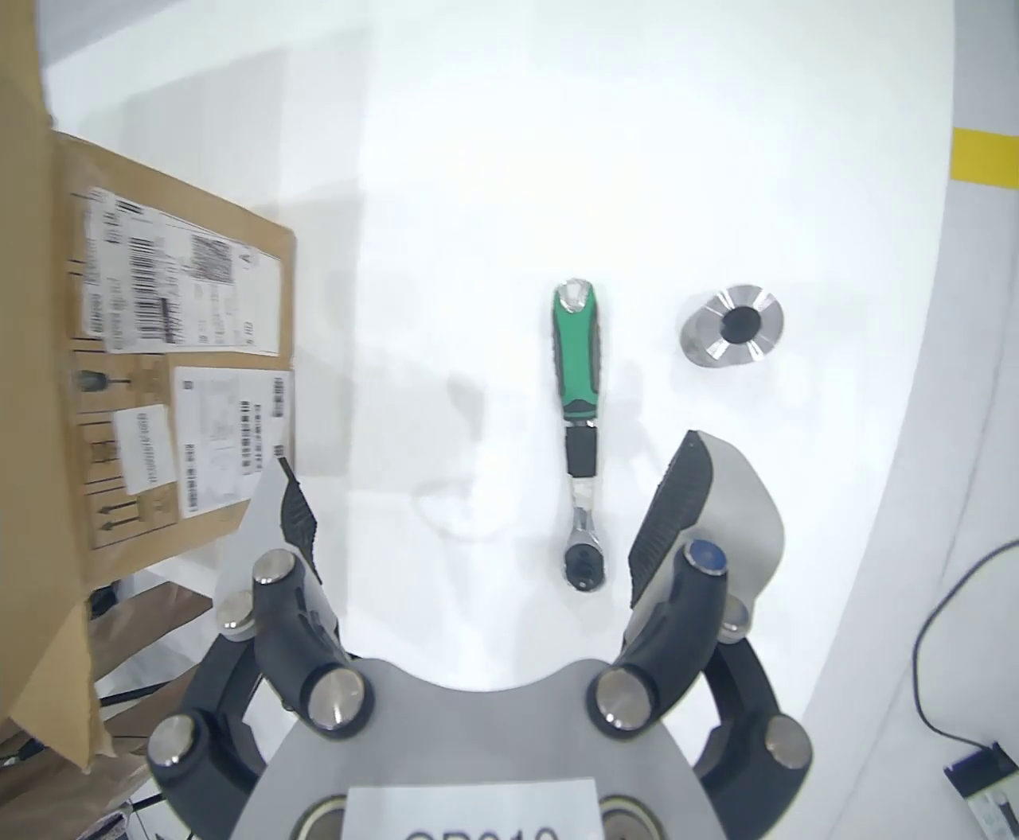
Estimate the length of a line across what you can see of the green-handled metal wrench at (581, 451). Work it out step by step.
True span: about 19.5 cm
Opposite edges: (573, 279), (588, 591)
Span in the image = sqrt((588 - 573)^2 + (591 - 279)^2) = 312 px
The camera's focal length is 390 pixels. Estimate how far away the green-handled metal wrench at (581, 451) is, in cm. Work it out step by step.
Depth = focal length * true span / span in the image = 390 * 19.5 / 312 = 24.4 cm
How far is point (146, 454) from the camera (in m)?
0.227
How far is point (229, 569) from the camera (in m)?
0.084
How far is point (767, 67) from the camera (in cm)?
19.9
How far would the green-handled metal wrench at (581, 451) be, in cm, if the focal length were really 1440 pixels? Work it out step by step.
Depth = focal length * true span / span in the image = 1440 * 19.5 / 312 = 90.0 cm
